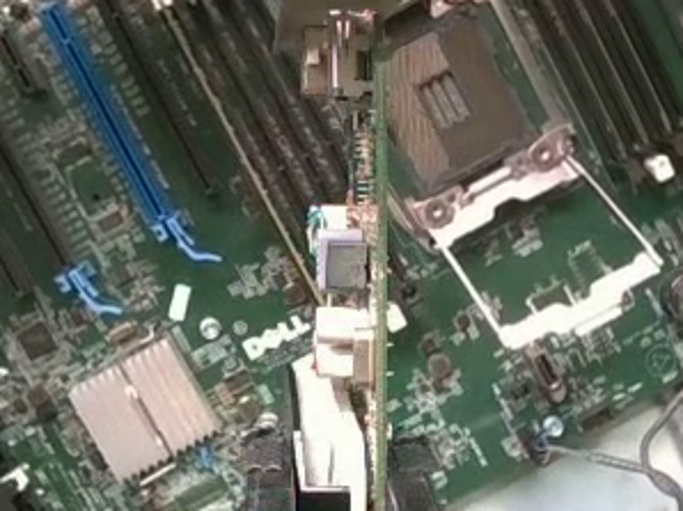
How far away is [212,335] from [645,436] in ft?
0.555

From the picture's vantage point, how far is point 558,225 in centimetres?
35.9

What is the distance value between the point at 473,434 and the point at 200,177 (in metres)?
0.148

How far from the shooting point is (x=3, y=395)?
0.345 m

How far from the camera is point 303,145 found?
1.122 feet

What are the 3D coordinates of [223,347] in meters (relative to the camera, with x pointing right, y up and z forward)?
(-0.046, -0.035, 0.351)

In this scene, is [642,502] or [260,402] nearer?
[260,402]

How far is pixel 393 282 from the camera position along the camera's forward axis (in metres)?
0.351

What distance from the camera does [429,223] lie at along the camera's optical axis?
1.138 ft

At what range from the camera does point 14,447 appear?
34.8 cm

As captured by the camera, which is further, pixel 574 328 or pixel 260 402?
pixel 260 402

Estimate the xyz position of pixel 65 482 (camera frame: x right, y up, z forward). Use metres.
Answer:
(-0.108, -0.089, 0.352)

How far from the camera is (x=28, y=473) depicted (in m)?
0.350

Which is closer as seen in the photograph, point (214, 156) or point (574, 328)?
point (574, 328)

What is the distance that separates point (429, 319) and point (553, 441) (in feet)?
0.230

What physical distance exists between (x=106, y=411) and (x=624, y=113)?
0.228 meters

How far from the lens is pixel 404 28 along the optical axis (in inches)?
13.42

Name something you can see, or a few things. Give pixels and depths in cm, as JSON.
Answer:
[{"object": "motherboard", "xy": [127, 216], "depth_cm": 34.1}, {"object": "open CPU socket", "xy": [484, 136], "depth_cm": 34.8}]
